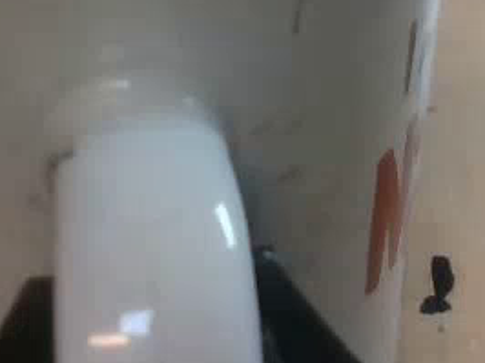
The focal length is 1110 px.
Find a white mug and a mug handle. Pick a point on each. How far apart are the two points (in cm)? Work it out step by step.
White mug: at (50, 72), depth ≈ 10.3 cm
Mug handle: at (159, 351), depth ≈ 8.2 cm
Gap in the image plane ≈ 2.3 cm
Depth gap = 10.3 - 8.2 = 2.1 cm
Distance = √(gap in the image plane² + depth gap²) = √(2.3² + 2.1²) = 3.1 cm
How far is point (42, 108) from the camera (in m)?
0.105
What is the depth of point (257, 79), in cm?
11.0
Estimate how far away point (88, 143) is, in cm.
10.0
